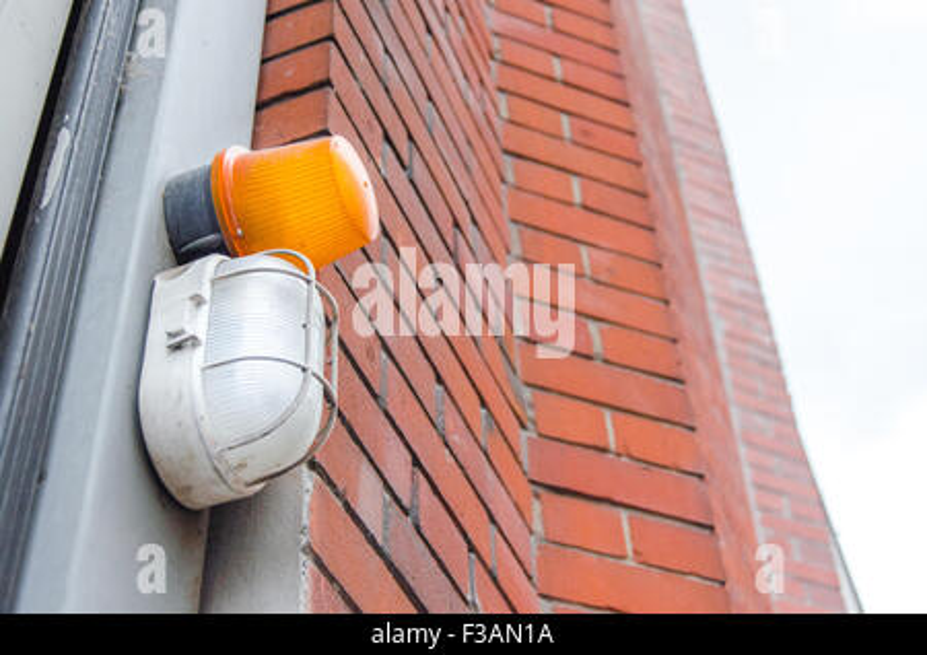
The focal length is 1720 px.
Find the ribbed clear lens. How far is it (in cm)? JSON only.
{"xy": [254, 349], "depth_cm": 118.2}
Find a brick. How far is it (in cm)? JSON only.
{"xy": [623, 585], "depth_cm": 186.0}
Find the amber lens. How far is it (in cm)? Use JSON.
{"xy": [295, 200], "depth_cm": 128.5}
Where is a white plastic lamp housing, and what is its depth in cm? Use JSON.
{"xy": [235, 375], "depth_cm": 117.2}
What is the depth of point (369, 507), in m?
1.38
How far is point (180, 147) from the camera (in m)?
1.35
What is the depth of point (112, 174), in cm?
130.9
